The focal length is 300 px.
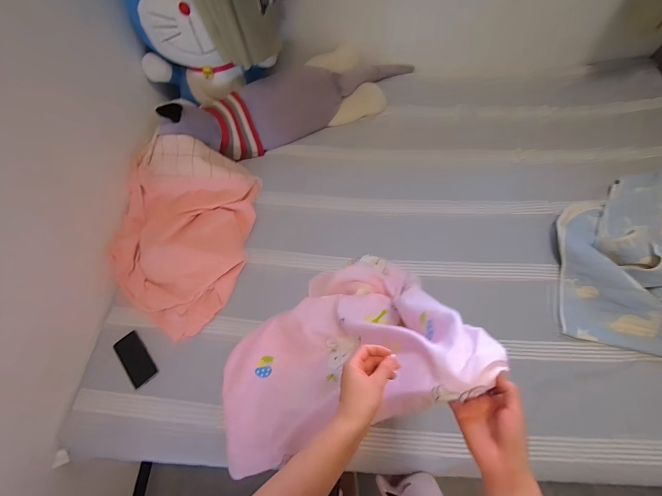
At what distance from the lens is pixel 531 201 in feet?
3.42

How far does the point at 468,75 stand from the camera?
1167 millimetres

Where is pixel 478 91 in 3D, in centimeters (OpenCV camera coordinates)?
(56.8, -60.6, 115.7)

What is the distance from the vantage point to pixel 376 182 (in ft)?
4.38

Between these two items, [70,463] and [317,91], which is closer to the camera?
[70,463]

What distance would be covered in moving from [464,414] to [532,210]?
894 mm

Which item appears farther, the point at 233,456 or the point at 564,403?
the point at 564,403

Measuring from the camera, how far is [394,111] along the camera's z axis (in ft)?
4.17

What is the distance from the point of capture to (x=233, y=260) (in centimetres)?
102.9

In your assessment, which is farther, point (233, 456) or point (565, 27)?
point (565, 27)

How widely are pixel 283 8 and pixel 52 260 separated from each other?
3.504 ft

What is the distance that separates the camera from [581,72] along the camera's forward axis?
108.3 centimetres

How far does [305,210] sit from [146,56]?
76.4cm

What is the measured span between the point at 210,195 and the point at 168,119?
26.0cm

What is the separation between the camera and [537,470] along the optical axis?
89.0 cm

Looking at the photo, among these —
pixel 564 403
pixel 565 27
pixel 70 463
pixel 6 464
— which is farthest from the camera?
pixel 565 27

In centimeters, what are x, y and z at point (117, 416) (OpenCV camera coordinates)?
(-60.1, 47.5, 84.3)

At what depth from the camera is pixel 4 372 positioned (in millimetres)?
537

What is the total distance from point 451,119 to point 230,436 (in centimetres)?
132.8

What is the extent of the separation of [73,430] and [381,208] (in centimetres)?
125.0

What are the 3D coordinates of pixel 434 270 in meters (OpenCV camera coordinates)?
(0.433, 0.093, 1.250)

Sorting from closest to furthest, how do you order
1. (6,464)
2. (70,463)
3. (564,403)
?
1. (6,464)
2. (70,463)
3. (564,403)

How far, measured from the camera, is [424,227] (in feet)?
4.21
